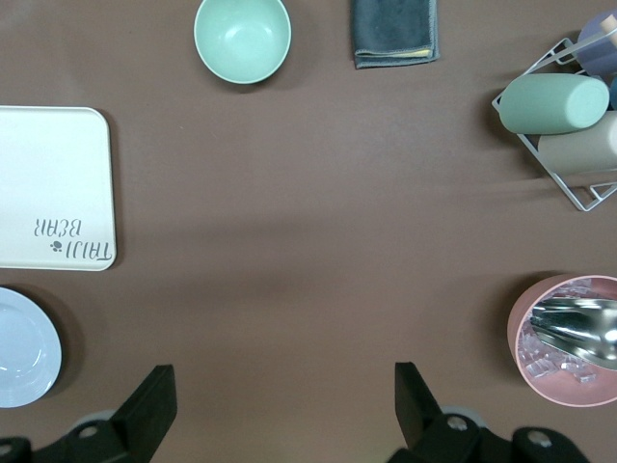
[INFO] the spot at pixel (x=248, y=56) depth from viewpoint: 55.3 cm
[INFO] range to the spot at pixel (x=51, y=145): 59.8 cm
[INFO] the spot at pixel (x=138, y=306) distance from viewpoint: 64.0 cm
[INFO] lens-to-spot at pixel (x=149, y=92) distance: 58.1 cm
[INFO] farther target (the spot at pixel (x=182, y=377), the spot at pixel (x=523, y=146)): the spot at pixel (x=182, y=377)
